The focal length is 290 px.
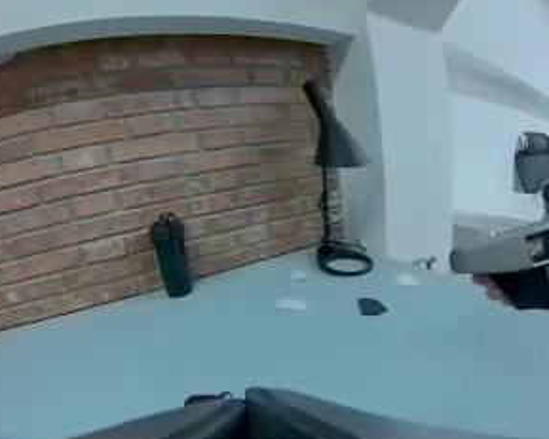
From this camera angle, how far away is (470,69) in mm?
1393

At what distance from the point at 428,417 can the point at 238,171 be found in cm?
71.5

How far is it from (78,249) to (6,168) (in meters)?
0.270

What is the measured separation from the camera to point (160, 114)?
0.690 metres

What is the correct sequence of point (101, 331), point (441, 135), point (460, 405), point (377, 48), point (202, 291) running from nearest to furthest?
point (460, 405), point (101, 331), point (202, 291), point (377, 48), point (441, 135)

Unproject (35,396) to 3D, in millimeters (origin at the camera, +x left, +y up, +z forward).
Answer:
(393, -286, 324)

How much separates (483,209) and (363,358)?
130.3cm

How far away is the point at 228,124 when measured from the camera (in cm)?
78.8

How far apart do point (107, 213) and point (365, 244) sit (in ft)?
2.616

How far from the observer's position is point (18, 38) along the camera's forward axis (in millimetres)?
418

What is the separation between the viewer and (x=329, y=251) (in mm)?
849

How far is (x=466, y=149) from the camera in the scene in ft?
4.916

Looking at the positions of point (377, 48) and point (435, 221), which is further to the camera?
point (435, 221)

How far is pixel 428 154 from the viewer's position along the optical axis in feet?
3.102

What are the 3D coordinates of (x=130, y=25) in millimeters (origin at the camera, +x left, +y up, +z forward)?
(310, 446, 541)

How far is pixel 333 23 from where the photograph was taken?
0.763 meters

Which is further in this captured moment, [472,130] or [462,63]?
[472,130]
